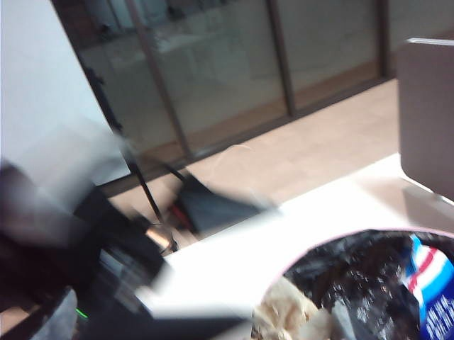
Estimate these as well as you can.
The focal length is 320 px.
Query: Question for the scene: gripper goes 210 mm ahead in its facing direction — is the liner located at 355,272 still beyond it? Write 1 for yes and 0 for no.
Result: 0
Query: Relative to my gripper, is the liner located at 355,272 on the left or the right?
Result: right
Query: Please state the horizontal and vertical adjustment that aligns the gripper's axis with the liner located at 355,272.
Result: 131 mm to the right, 180 mm down
